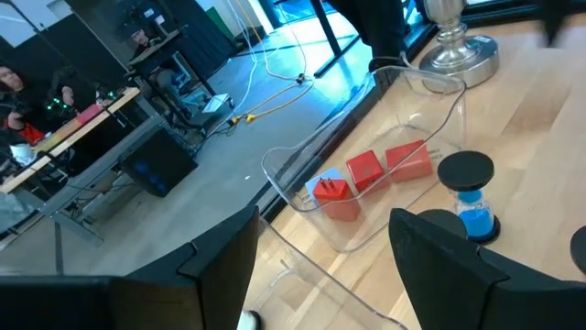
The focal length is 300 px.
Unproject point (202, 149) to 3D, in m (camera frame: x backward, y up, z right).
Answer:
(-3.058, 0.188, -0.959)

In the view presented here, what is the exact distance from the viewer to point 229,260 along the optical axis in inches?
2.92

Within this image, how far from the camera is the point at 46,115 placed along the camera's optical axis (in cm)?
308.7

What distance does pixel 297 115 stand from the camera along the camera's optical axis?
261.1 centimetres

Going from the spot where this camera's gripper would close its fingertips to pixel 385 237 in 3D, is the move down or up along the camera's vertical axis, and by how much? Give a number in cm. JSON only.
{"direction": "down", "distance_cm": 6.9}

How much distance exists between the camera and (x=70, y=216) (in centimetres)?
256.0

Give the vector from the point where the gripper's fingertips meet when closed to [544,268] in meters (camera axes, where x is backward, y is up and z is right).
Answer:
(-0.164, -0.074, 0.222)

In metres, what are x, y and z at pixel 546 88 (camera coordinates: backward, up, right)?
(-0.421, 0.114, 0.360)

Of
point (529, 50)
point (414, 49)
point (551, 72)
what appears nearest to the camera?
point (551, 72)

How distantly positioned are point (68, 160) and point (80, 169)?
314 millimetres

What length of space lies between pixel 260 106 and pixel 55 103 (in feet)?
6.62

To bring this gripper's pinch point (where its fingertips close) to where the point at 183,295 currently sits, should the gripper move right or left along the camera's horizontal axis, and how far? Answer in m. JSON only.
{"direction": "left", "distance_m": 0.030}

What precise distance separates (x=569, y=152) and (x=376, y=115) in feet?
0.96

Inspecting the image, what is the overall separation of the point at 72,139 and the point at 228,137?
50.45 inches

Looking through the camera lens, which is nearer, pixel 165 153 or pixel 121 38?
pixel 165 153

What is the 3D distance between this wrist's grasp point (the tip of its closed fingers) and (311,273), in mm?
302

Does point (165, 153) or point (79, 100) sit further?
point (79, 100)

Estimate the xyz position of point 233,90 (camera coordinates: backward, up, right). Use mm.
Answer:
(-3948, 1036, -823)

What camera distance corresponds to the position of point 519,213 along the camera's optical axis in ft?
1.05

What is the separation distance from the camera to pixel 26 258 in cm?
313.5

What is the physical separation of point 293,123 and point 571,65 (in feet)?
7.13

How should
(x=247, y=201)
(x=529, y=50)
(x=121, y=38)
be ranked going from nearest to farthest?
(x=529, y=50)
(x=247, y=201)
(x=121, y=38)

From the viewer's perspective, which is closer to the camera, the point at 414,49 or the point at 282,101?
the point at 414,49

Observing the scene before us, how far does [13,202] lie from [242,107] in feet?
10.13

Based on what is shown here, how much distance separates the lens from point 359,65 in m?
2.77

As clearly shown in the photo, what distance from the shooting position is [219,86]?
432.3 cm

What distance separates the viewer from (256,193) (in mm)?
2041
